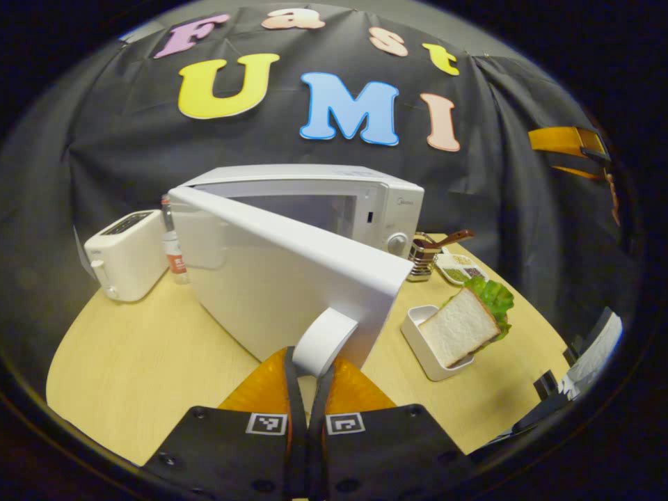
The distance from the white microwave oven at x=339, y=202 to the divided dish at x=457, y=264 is 17.0 in.
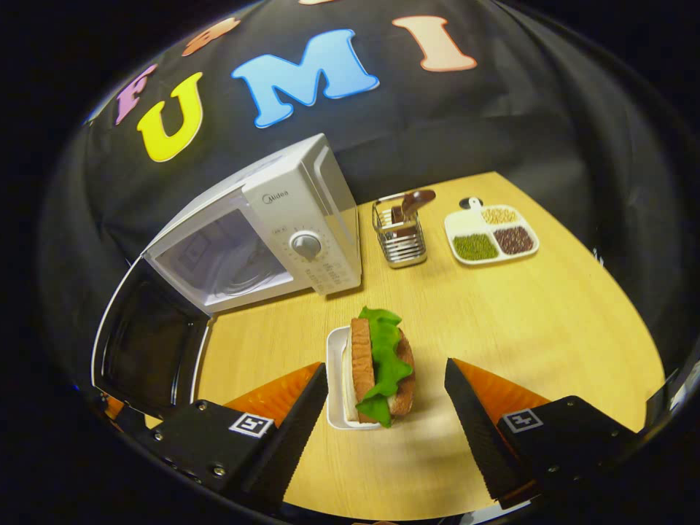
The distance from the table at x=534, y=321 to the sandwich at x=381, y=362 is 8.7 in.
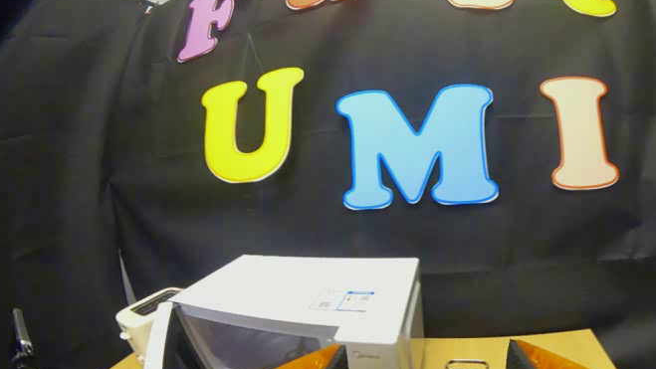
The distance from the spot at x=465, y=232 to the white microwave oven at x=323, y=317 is 15.1 in.
